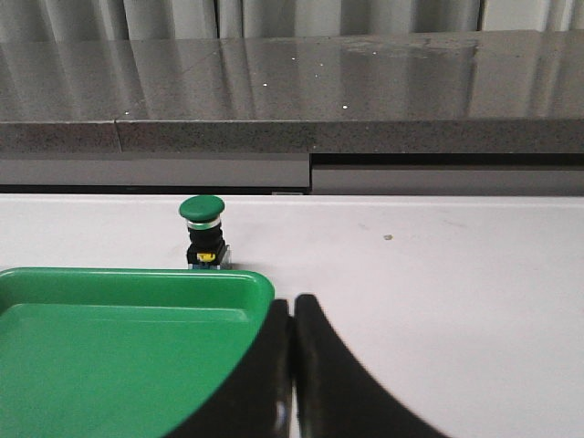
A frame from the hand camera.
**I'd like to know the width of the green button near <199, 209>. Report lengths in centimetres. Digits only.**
3.6

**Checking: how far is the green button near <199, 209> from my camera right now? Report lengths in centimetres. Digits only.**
37.5

